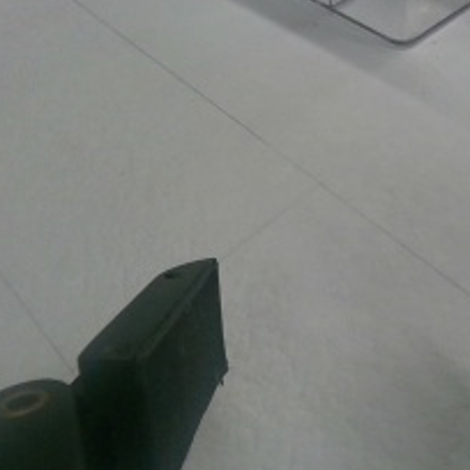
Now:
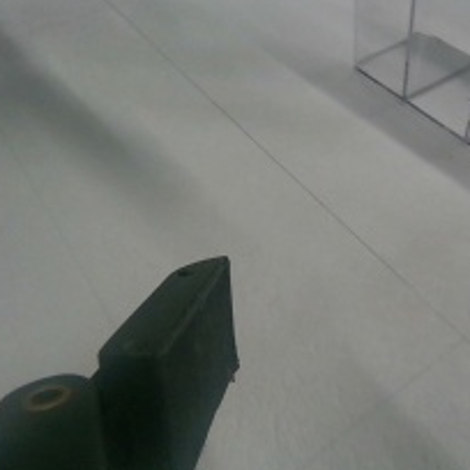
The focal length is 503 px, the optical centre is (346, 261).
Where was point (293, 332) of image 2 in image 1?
[143, 199]
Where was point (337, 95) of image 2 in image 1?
out of view
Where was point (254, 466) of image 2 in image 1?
[98, 323]
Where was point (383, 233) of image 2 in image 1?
[242, 100]
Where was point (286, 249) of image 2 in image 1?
[139, 124]
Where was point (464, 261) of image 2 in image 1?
[324, 118]
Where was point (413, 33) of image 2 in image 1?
out of view
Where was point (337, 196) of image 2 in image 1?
[194, 71]
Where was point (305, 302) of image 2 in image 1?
[157, 170]
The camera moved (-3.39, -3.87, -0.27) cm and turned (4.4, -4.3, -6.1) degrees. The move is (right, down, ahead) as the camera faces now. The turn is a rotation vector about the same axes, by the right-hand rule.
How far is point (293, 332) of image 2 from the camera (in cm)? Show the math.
In image 1: (143, 199)
Lens distortion: small
Corrected for the turn = (143, 199) rotated by (-4.4, 4.3, 6.1) degrees = (192, 220)
Disparity in y = 220 − 332 = -112 px
Pixels from centre = 220 − 261 = -41 px
Depth = (focal length × move down − pixels from centre × move ahead) ÷ disparity = (503 × (-3.87) − (-41) × (-0.27)) ÷ (-112) = (-1946.61 − 11.07) ÷ (-112) = -1957.68 ÷ (-112) = 17.5 cm
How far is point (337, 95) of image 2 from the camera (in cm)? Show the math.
In image 1: out of view, so can't triangulate
Depth by eye ≈ 25.6 cm
